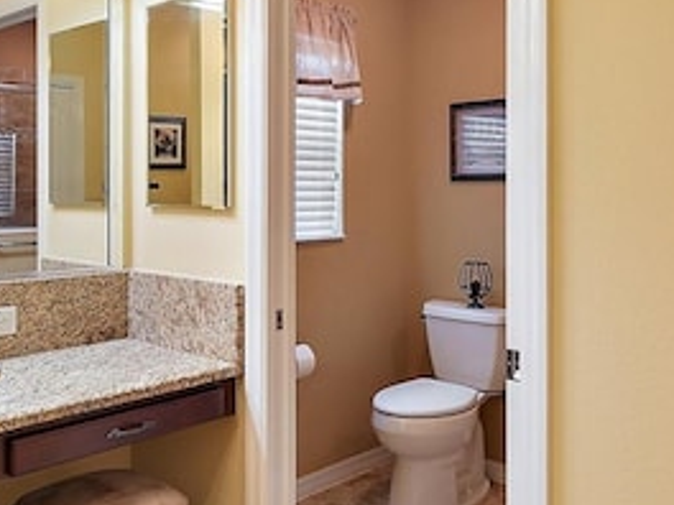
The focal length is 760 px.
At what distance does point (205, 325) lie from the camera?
7.53ft

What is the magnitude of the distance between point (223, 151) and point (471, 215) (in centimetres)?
167

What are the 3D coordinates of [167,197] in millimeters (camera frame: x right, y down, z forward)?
(-557, -181, 2404)

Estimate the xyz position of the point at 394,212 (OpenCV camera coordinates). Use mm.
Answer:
(261, -200, 3712)

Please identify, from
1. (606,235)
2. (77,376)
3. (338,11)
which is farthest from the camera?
(338,11)

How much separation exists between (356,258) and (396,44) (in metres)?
1.07

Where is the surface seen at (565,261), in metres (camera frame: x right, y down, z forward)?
(0.46, 0.01, 1.64)

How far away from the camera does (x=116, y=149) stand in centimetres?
251

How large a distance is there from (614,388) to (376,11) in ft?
7.96

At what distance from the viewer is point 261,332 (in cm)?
218

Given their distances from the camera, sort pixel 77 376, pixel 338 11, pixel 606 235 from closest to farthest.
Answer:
pixel 606 235
pixel 77 376
pixel 338 11

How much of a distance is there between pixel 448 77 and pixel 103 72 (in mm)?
1750

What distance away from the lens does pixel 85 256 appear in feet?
8.13

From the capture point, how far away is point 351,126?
11.4 ft

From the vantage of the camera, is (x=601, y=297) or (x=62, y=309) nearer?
(x=601, y=297)

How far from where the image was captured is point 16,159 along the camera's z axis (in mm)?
2320

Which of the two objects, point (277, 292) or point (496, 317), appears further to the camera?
point (496, 317)

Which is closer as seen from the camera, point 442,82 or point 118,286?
point 118,286

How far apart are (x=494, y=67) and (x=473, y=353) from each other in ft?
4.17

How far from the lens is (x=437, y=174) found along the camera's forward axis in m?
3.69

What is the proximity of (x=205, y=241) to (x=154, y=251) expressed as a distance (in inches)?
9.9

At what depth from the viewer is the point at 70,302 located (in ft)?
7.78

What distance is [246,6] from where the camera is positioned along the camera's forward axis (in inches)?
83.4
